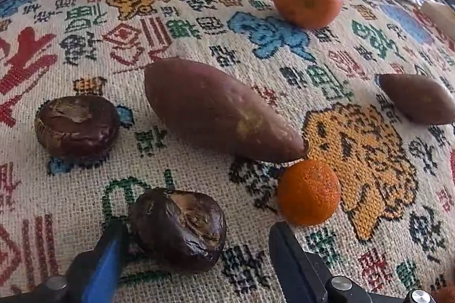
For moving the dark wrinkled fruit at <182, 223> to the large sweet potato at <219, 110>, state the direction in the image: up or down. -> Up
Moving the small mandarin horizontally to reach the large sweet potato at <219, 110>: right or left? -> Left
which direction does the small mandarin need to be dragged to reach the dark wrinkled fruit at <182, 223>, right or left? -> Left
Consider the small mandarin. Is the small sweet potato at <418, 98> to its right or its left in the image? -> Right
